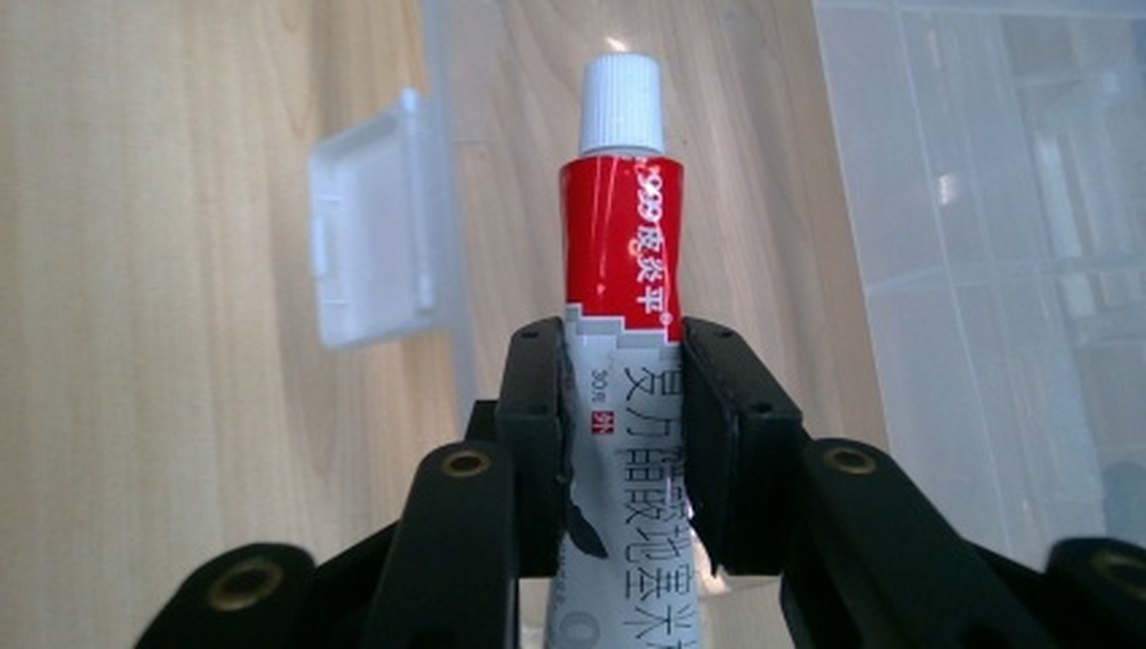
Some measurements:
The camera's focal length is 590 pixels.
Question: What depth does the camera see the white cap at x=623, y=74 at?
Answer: About 9.7 centimetres.

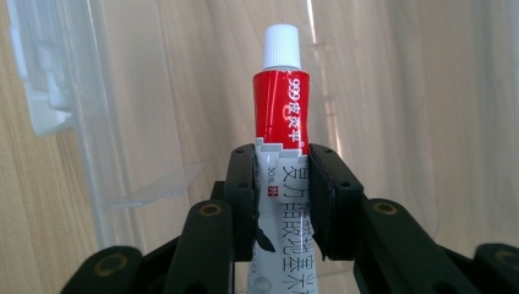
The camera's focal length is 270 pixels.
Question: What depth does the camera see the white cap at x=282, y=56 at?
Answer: About 9.5 centimetres.

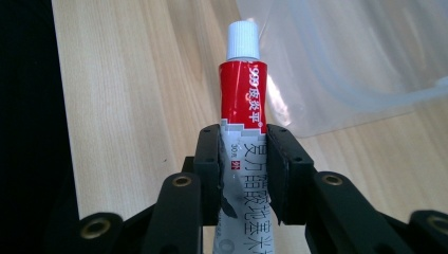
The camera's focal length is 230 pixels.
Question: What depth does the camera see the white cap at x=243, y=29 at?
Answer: About 9.7 centimetres.

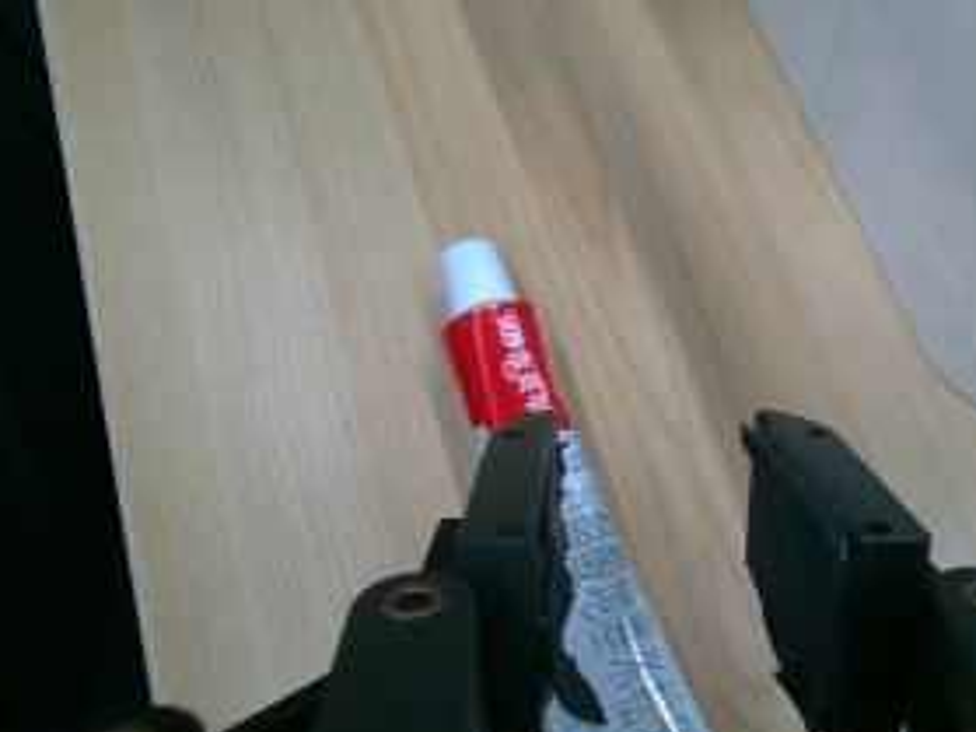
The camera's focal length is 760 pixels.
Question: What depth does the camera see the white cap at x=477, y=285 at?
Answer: About 16.1 centimetres.

